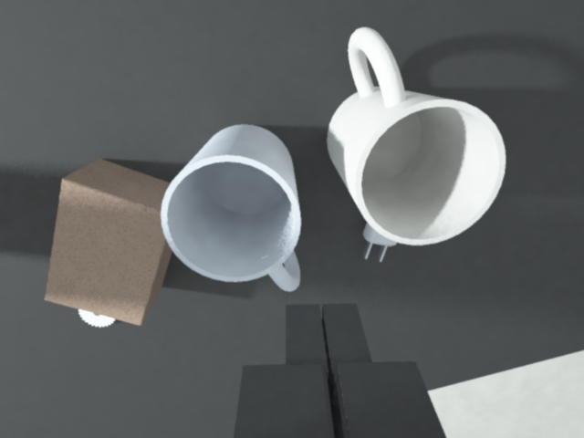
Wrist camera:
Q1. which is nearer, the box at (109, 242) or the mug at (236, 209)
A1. box

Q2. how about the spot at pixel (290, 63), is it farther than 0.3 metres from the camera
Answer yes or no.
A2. No

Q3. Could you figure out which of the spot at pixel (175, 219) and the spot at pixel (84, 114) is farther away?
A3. spot at pixel (84, 114)

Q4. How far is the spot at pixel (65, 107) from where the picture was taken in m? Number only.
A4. 0.238

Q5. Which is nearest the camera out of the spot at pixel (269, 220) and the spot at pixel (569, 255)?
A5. spot at pixel (269, 220)

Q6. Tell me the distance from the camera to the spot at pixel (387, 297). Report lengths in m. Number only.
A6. 0.314

